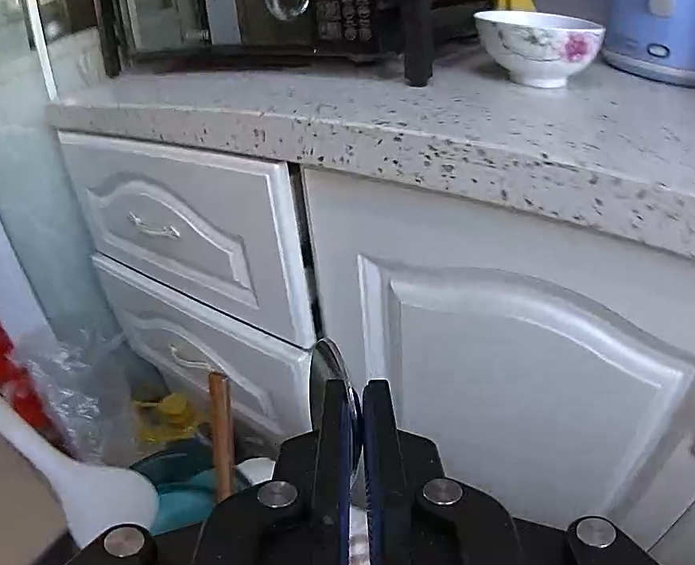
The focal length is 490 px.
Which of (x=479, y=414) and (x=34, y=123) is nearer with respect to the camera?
(x=479, y=414)

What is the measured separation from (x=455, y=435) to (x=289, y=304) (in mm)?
229

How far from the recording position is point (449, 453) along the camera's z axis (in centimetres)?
53.2

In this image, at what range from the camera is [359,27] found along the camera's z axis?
15.92 inches

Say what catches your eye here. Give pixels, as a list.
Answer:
- teal cup (181,483)
- metal spoon (328,368)

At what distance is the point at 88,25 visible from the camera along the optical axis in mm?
651

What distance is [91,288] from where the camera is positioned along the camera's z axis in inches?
31.78

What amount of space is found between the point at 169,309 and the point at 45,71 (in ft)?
1.419

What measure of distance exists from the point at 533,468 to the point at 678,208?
0.329 m

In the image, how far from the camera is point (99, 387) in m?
0.638

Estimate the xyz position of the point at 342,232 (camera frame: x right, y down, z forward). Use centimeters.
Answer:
(-0.5, -4.4, 43.6)

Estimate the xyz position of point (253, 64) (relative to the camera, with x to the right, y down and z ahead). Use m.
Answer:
(-0.116, -0.268, 0.555)

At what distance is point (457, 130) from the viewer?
0.314m

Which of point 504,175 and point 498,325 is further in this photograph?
point 498,325

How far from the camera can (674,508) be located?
380mm

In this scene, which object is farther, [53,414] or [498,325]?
[53,414]

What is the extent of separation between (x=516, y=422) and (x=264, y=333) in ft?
0.981

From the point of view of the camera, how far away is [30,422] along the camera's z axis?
0.868 meters
